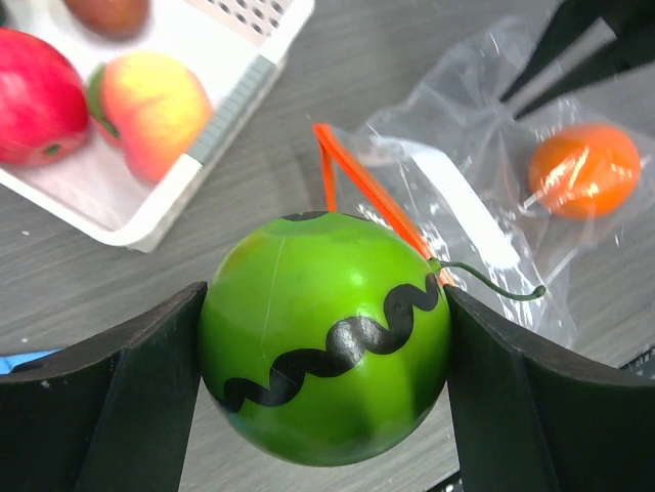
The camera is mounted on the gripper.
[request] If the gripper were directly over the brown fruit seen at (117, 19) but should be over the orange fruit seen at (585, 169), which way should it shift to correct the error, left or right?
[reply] right
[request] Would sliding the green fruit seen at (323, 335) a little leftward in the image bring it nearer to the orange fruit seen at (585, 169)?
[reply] no
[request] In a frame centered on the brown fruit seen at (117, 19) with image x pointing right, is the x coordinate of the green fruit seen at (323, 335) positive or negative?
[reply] positive
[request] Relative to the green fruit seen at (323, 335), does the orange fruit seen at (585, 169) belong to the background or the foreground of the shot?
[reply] the background
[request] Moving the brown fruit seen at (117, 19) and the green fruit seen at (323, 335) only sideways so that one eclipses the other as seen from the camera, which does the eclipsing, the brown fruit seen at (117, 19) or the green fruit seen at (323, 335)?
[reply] the green fruit
